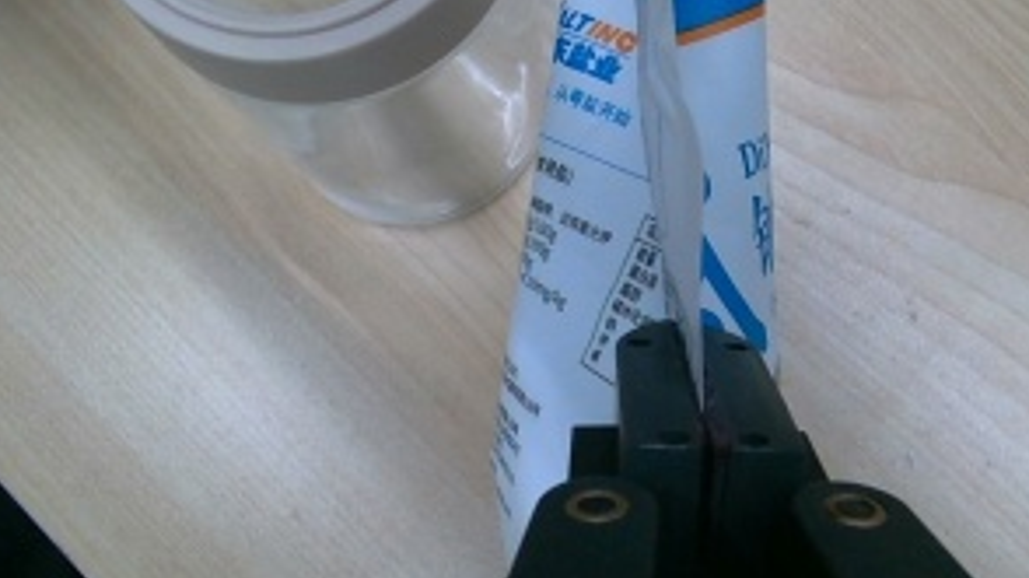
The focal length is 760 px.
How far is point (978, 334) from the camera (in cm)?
21.8
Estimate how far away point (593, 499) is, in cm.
7.4
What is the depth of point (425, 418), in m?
0.215
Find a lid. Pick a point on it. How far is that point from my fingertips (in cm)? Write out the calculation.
Where the fingertips would meet: pixel (678, 405), depth ≈ 11.2 cm
Lid: pixel (334, 54), depth ≈ 13.4 cm
Forward = object depth - fingertip depth = 13.4 - 11.2 = 2.2 cm
Right of the fingertips ≈ -5.9 cm
Down from the fingertips ≈ -6.1 cm
Distance = √(forward² + right² + down²) = √(2.2² + (-5.9)² + (-6.1)²) = 8.8 cm
